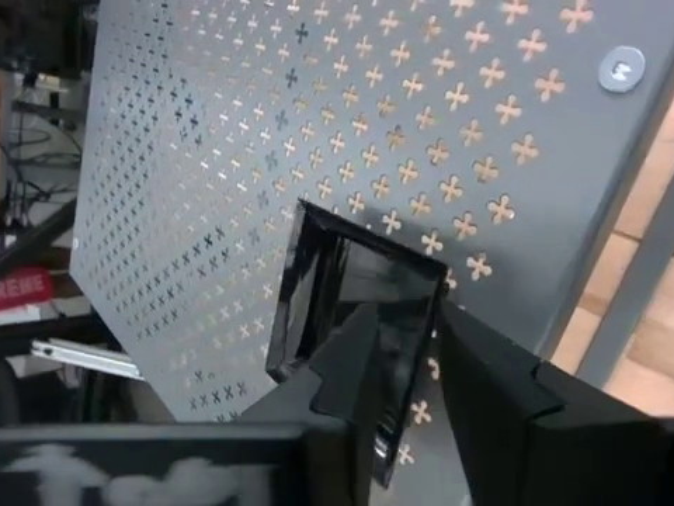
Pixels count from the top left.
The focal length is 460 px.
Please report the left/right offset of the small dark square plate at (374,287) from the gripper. 0.01 m to the left
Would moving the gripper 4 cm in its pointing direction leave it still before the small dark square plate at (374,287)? nope
